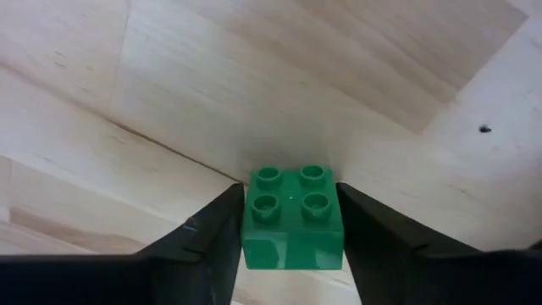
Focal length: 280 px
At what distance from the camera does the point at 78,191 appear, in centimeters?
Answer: Somewhere near 13.3 centimeters.
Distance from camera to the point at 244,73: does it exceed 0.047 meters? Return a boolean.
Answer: True
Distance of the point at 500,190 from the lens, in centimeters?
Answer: I'd say 11.4 centimeters.
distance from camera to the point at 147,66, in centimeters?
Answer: 9.7 centimeters.
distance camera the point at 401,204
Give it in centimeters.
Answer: 12.2 centimeters.
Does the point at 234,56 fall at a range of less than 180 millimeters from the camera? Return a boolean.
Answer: True
